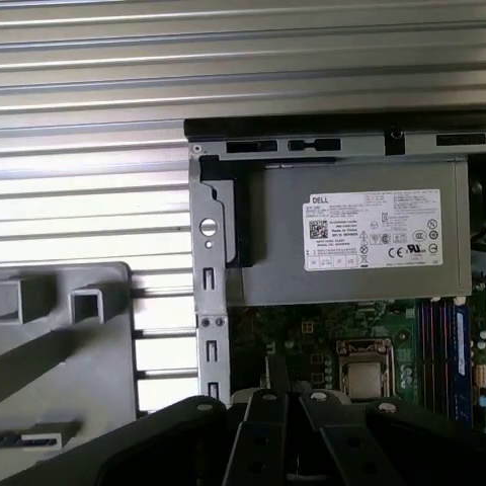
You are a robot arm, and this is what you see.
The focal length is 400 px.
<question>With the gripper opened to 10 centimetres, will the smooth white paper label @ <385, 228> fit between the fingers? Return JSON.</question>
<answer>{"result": true}</answer>
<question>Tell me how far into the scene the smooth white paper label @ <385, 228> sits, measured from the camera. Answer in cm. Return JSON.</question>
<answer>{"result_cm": 22.4}</answer>
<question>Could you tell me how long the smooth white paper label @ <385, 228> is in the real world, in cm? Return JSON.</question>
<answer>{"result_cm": 7.7}</answer>
